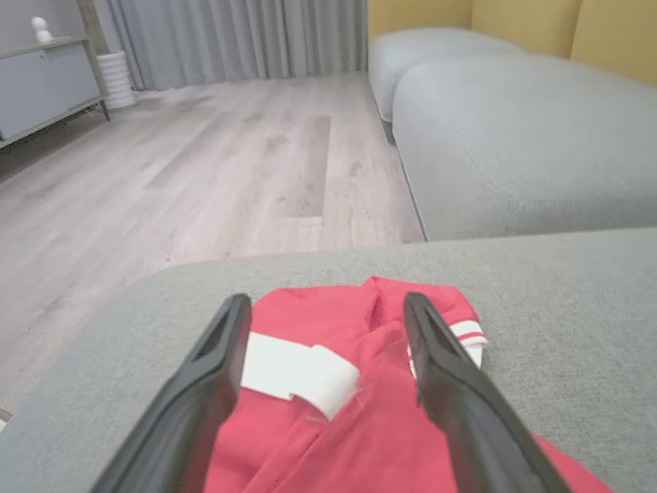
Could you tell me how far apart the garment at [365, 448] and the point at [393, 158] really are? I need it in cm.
Roughly 152.4 cm in a straight line.
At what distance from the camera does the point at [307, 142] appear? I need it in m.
1.826 m or so.
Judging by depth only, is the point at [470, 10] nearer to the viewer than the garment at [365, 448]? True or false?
false
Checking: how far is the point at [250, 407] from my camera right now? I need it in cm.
Roughly 16.3 cm.
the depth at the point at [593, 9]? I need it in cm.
It's roughly 124.1 cm from the lens.
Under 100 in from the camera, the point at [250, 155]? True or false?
true
